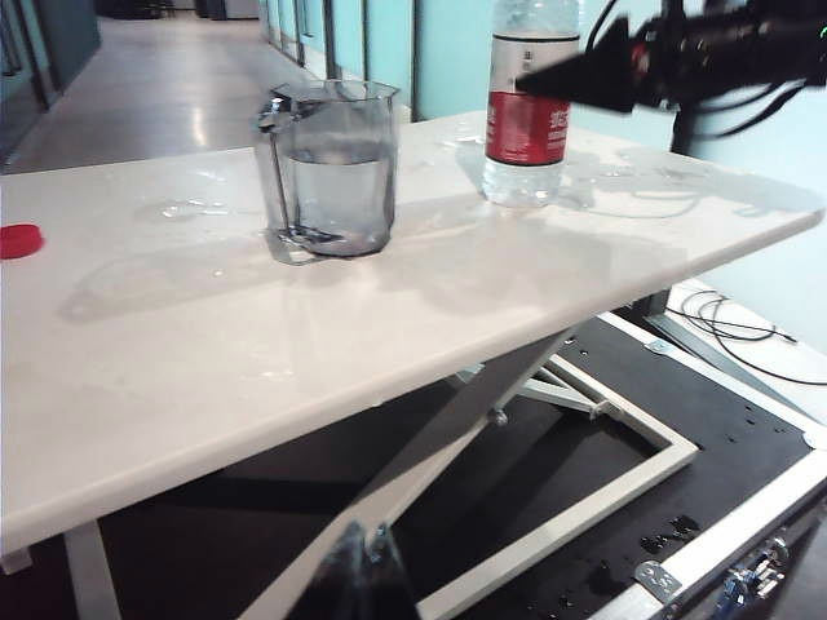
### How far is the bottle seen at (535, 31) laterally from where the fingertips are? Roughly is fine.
Approximately 8 centimeters right.

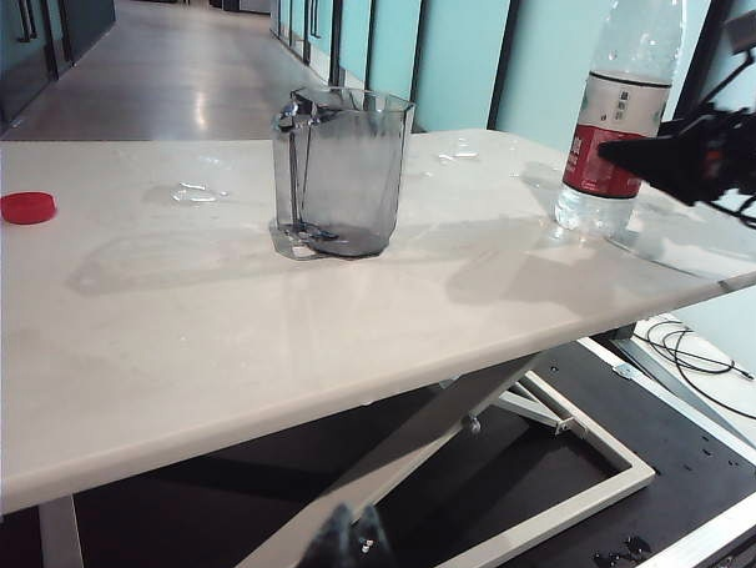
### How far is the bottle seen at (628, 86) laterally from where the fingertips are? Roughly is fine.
Approximately 17 centimeters right.

